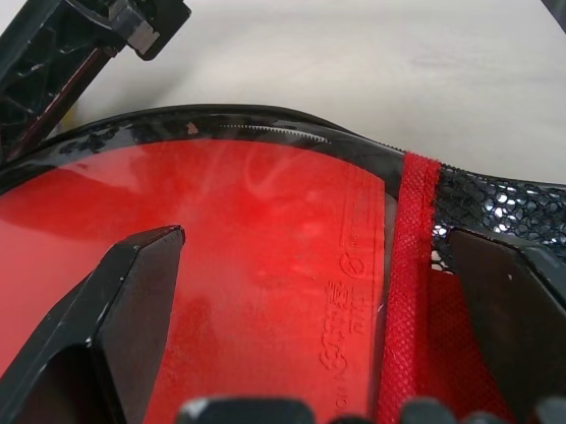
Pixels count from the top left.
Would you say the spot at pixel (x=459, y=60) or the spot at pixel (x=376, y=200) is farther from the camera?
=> The spot at pixel (x=459, y=60) is the farther one.
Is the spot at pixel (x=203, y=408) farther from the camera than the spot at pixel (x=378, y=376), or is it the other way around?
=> The spot at pixel (x=378, y=376) is farther.
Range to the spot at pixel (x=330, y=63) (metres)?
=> Its depth is about 0.239 m.
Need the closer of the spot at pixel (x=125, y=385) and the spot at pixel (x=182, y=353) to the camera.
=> Going with the spot at pixel (x=125, y=385).
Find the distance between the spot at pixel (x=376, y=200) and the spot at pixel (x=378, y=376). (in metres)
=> Somewhere around 0.059 m.
